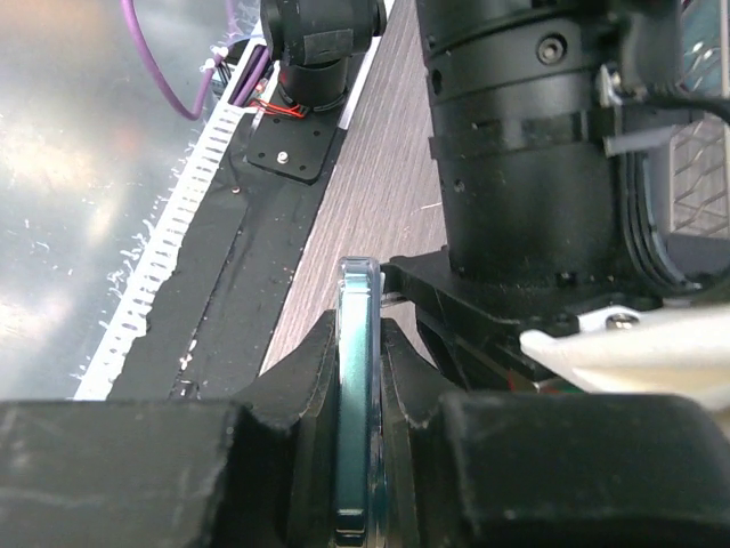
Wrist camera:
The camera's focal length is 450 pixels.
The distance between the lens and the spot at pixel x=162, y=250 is 38.2 cm.
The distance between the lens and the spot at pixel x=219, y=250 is 38.6 cm.
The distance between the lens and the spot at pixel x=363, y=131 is 44.0 cm.
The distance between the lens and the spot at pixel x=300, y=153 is 41.7 cm.
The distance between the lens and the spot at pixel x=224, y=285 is 37.9 cm.
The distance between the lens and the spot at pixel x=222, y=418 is 3.7 cm.
